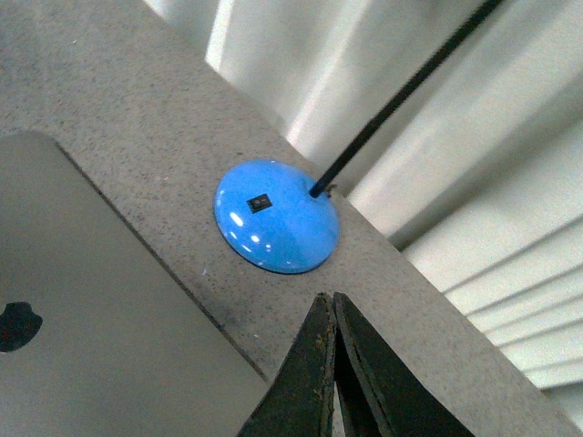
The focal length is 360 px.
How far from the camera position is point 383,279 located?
1.342ft

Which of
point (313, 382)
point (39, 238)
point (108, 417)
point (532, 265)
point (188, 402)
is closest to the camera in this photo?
point (313, 382)

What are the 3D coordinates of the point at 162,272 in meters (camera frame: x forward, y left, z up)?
(0.303, 0.108, -0.042)

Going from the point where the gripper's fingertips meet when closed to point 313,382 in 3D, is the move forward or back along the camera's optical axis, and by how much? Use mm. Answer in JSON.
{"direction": "back", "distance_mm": 35}

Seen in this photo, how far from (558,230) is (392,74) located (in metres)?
0.22

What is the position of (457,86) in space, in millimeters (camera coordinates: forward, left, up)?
(327, -151, 124)

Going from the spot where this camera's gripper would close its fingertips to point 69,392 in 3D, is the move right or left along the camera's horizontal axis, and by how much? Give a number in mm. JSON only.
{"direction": "left", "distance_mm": 151}

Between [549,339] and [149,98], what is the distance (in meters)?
0.51

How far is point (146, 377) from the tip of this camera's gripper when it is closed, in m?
0.21

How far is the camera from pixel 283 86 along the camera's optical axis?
0.49m

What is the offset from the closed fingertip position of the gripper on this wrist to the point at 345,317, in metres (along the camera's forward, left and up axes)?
(-0.016, -0.005, 0.001)

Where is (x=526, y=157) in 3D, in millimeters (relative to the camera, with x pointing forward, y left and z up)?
(337, -220, 62)

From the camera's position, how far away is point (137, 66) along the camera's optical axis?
0.44 metres

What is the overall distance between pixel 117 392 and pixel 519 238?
36.0 cm

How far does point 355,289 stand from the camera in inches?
15.20

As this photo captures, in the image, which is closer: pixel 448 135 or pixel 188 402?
pixel 188 402

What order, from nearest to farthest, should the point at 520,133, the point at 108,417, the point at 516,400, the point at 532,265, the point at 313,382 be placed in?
the point at 313,382 → the point at 108,417 → the point at 520,133 → the point at 532,265 → the point at 516,400

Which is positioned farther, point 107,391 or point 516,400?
point 516,400

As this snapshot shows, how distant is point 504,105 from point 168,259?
0.31 metres

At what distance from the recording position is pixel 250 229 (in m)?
0.35

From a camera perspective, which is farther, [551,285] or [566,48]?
[551,285]

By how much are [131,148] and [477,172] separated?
1.156ft

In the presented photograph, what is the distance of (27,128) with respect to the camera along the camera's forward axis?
0.33 metres

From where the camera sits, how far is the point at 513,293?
1.233 ft

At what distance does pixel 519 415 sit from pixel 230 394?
31.6 cm

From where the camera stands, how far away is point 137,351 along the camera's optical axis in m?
0.26

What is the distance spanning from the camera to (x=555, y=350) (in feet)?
1.24
